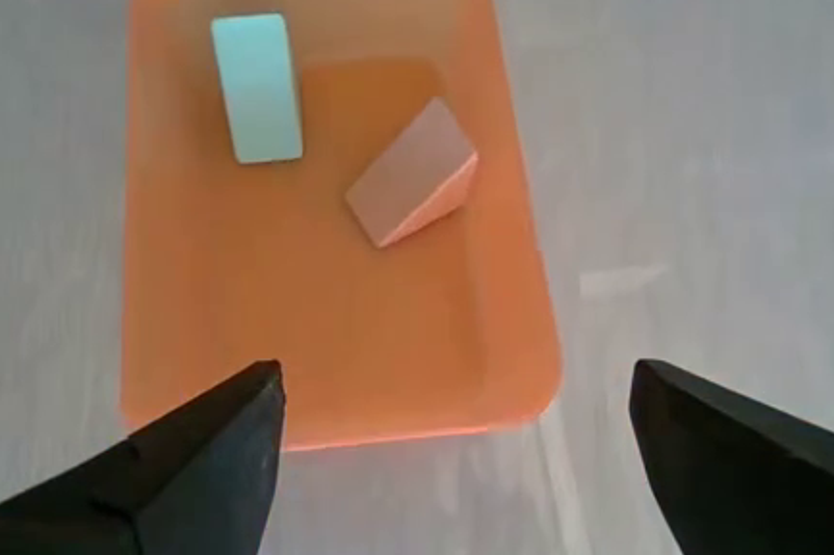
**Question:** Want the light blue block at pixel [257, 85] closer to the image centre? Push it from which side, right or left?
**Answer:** left

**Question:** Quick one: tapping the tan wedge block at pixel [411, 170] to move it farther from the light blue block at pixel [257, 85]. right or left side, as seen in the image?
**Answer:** left

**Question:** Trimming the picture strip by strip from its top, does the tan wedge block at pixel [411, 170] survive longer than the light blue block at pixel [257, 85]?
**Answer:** yes

